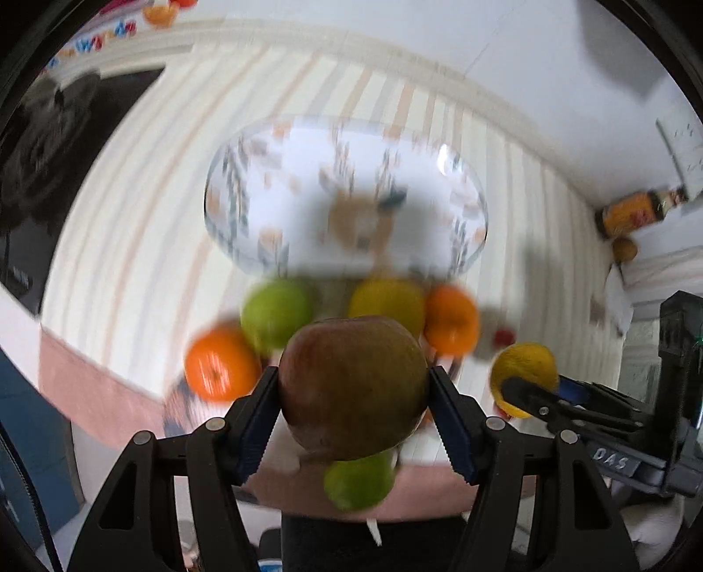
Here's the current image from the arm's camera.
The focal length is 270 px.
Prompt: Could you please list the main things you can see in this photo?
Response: Plate, assorted fruit, striped cloth, bottle, black grippers

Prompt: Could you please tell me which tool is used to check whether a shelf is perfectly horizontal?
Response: A spirit level

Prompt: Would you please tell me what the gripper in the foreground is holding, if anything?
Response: It is holding a round, reddish-brown and green fruit between its two black fingers.

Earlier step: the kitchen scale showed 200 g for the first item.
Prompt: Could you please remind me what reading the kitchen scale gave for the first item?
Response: The kitchen scale read 200 g for the first item.

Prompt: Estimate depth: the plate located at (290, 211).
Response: 222 millimeters

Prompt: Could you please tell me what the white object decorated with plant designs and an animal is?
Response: It is a plate.

